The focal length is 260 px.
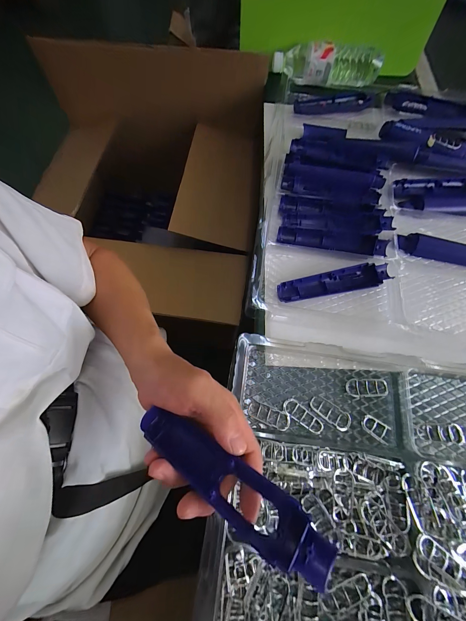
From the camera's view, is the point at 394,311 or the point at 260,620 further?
the point at 394,311

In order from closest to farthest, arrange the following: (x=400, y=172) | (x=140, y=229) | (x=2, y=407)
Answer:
(x=2, y=407) < (x=400, y=172) < (x=140, y=229)

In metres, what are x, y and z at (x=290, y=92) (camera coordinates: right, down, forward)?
(0.128, -0.488, 0.573)

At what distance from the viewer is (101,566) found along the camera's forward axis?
30.8cm

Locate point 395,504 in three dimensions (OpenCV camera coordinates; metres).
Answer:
(0.179, 0.213, 0.282)

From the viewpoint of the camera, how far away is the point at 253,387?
0.333m

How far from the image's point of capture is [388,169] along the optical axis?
45.5cm

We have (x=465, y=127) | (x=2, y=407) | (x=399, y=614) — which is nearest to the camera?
(x=2, y=407)

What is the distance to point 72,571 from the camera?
283 millimetres

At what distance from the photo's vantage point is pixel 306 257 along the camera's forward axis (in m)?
0.406

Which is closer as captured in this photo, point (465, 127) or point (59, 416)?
point (59, 416)

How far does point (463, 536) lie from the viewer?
26.4cm

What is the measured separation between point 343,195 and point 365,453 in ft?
1.250

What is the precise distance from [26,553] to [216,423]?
0.635 feet

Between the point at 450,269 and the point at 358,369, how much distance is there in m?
0.237

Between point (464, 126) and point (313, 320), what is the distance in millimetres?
556

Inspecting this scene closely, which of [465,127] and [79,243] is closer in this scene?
[79,243]

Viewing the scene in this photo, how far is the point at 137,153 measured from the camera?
77.6 centimetres

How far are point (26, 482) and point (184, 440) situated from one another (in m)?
0.138

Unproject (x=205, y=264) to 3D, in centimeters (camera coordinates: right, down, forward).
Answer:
(-6.1, -10.1, 56.5)

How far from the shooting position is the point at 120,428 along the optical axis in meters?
0.305

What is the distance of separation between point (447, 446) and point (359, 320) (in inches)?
7.10

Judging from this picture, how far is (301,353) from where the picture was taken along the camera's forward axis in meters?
0.343
